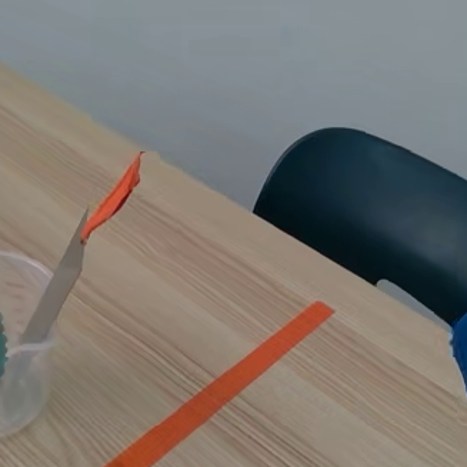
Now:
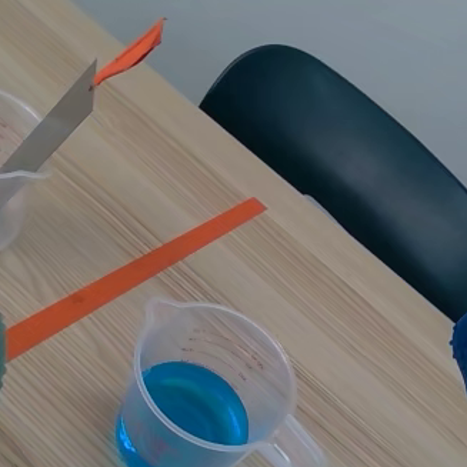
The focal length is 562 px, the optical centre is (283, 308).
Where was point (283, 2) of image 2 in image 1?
[337, 82]
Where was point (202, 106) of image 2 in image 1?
[256, 210]
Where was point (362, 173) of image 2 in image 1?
[442, 248]
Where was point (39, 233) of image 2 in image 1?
[75, 392]
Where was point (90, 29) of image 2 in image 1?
[135, 155]
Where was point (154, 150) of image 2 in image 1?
[204, 269]
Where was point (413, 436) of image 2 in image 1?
out of view
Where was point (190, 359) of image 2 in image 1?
out of view
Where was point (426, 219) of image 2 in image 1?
out of view
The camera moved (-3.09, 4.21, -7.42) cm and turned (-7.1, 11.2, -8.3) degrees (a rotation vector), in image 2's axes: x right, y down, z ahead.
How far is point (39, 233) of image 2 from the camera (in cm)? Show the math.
In image 1: (75, 392)
Lens distortion: small
Without the rotation = (75, 392) rotated by (7.1, -11.2, 8.3) degrees = (-65, 285)
Disparity in x = -65 - 39 = -104 px
Pixels from centre = -65 - 283 = -348 px
Depth = (focal length · move right - pixels from centre · move ahead) / disparity = (562 · (-3.09) - (-348) · (-7.42)) / (-104) = (-1736.58 - 2582.16) / (-104) = -4318.74 / (-104) = 41.5 cm
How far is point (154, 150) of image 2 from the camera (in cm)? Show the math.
In image 1: (204, 269)
Lens distortion: small
Without the rotation = (204, 269) rotated by (7.1, -11.2, 8.3) degrees = (97, 174)
Disparity in x = 97 - 154 = -57 px
Pixels from centre = 97 - 283 = -186 px
Depth = (focal length · move right - pixels from centre · move ahead) / disparity = (562 · (-3.09) - (-186) · (-7.42)) / (-57) = (-1736.58 - 1380.12) / (-57) = -3116.7 / (-57) = 54.7 cm
